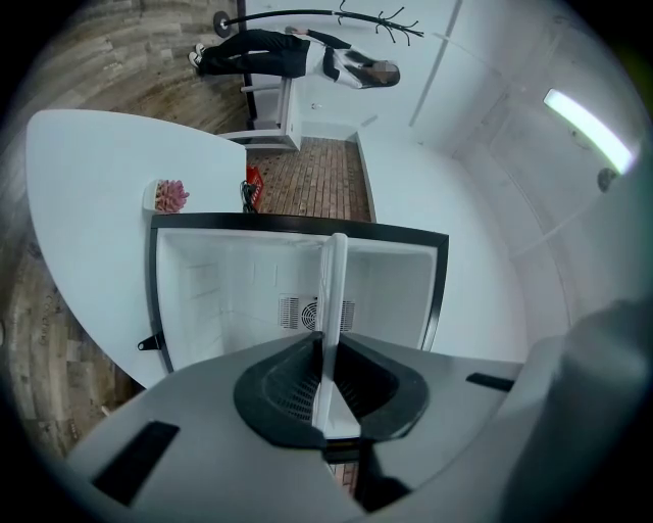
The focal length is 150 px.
Is it the case that the surface at (327, 232) lies farther from the camera than the shelf at pixel (332, 297)? Return a boolean.
=> True
State how much farther from the camera the surface at (264, 143) is than the fridge at pixel (236, 297).
=> Roughly 97.6 cm.
Please tell me the depth of the surface at (223, 185) as seen from the camera.
=> Roughly 37.2 cm.
Of the surface at (300, 331) and the surface at (249, 235), which has the smaller depth?
=> The surface at (249, 235).
What is the depth value of the surface at (277, 329)?
=> Roughly 38.2 cm.
Tell me how far into the scene the surface at (387, 185) sits, measured from the camera.
=> Roughly 116.7 cm.
Estimate the real-world distance between the fridge at pixel (236, 297) and the surface at (300, 331).
=> Roughly 19.4 cm.
